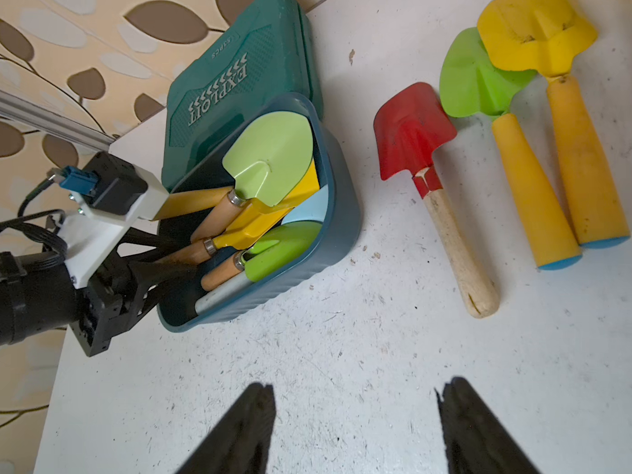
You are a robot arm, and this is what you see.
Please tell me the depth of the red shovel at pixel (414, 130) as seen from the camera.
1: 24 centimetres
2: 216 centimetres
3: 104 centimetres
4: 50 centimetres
1
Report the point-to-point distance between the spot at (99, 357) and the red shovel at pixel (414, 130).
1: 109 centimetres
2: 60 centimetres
2
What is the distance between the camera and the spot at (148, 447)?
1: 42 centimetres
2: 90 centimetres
1
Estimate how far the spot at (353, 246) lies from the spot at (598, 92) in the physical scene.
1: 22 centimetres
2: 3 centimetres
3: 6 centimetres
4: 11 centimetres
1
